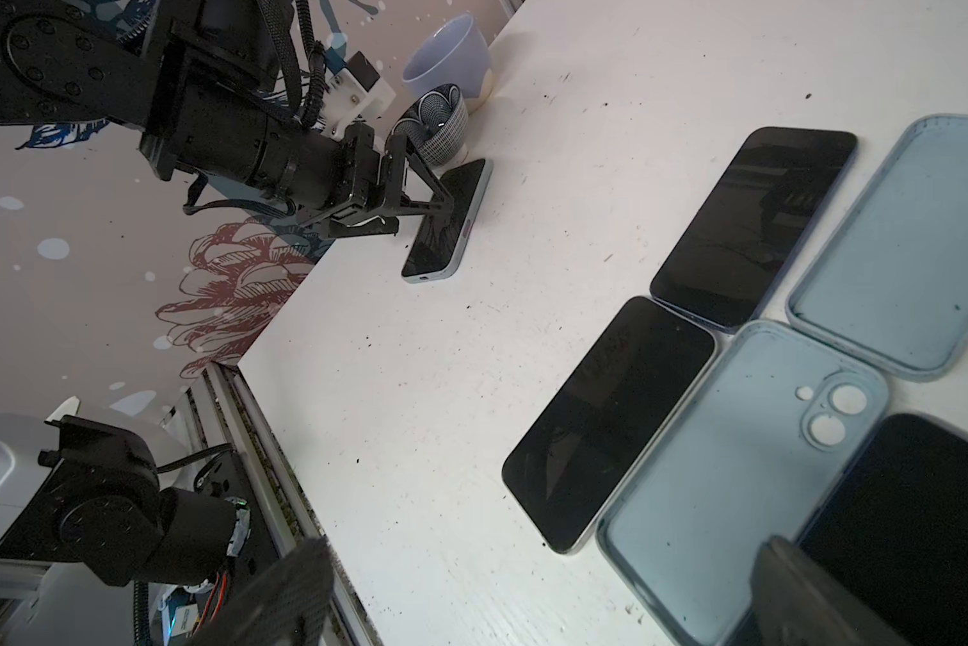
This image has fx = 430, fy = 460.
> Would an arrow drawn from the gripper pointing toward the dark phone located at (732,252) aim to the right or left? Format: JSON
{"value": "right"}
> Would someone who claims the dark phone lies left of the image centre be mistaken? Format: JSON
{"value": "yes"}
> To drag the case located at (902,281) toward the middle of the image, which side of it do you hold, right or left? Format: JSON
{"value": "left"}
